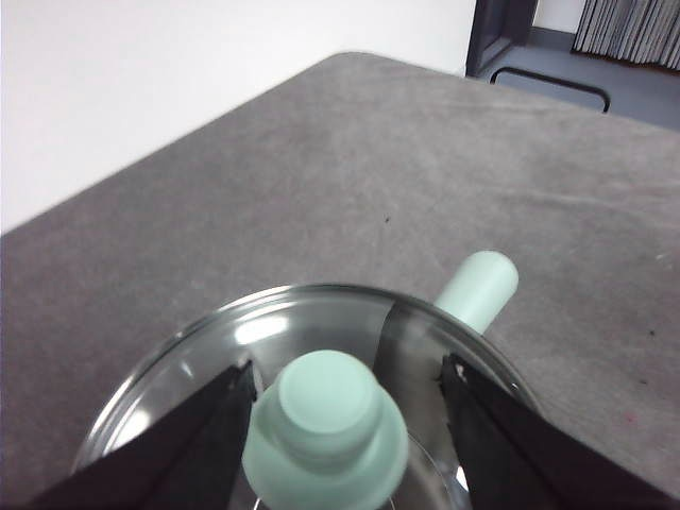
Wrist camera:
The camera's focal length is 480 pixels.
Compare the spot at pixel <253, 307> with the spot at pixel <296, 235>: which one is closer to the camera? the spot at pixel <253, 307>
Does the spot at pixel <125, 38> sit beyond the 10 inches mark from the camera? yes
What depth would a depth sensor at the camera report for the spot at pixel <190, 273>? approximately 16.5 inches
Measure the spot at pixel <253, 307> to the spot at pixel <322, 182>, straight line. approximately 13.0 inches
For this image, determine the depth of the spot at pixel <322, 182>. approximately 20.7 inches
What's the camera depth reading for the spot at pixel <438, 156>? approximately 22.5 inches
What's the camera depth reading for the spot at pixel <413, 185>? approximately 20.7 inches
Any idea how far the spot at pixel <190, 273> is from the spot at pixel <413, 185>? approximately 9.9 inches
